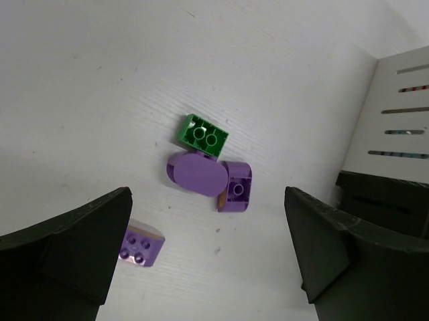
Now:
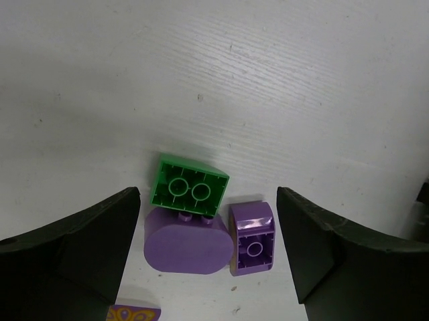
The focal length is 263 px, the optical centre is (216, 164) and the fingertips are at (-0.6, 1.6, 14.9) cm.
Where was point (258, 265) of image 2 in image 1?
[239, 201]
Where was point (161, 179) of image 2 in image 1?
[190, 125]
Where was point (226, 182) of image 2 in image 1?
[226, 137]
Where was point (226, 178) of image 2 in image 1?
[227, 134]
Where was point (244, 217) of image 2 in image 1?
[233, 165]
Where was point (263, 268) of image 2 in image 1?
[241, 207]
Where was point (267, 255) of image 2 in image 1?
[246, 195]
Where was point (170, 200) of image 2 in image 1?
[193, 140]
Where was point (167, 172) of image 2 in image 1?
[194, 122]
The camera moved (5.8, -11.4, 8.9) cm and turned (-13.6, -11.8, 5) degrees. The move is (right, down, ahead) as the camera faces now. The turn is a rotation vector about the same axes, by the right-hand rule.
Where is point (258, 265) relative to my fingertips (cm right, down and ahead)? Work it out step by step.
In image 1: (239, 201)
Lens distortion: small
With the camera's turn undone = (239, 201) rotated by (13.6, 11.8, -5) degrees = (296, 134)
Parallax in y = 134 - 265 = -131 px
Pixels from centre = 134 - 164 = -30 px
Depth = (focal length · move down - pixels from centre · move ahead) / parallax = (263 · (-11.4) - (-30) · 8.9) / (-131) = (-2998.2 - (-267)) / (-131) = -2731.2 / (-131) = 20.8 cm
Right of the camera = (x - centre x) · depth / focal length = (258 - 216) · 20.8 / 263 = 3.3 cm
Down from the camera = (y - centre y) · depth / focal length = (265 - 164) · 20.8 / 263 = 8.0 cm
From the fingertips = (right, down, depth) - fingertips = (3.3, 8.0, 20.8) - (-0.6, 1.6, 14.9) = (3.9, 6.4, 5.9) cm
If I closed now, would that point be between the fingertips? no
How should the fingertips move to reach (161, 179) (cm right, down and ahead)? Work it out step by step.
In image 1: (190, 125)
Lens distortion: small
With the camera's turn undone = (190, 125) rotated by (13.6, 11.8, -5) degrees = (238, 58)
Parallax in y = 58 - 179 = -121 px
Pixels from centre = 58 - 164 = -106 px
Depth = (focal length · move down - pixels from centre · move ahead) / parallax = (263 · (-11.4) - (-106) · 8.9) / (-121) = (-2998.2 - (-943.4)) / (-121) = -2054.8 / (-121) = 17.0 cm
Right of the camera = (x - centre x) · depth / focal length = (161 - 216) · 17.0 / 263 = -3.6 cm
Down from the camera = (y - centre y) · depth / focal length = (179 - 164) · 17.0 / 263 = 1.0 cm
From the fingertips = (right, down, depth) - fingertips = (-3.6, 1.0, 17.0) - (-0.6, 1.6, 14.9) = (-3.0, -0.6, 2.1) cm
If I closed now, would that point be between the fingertips? no
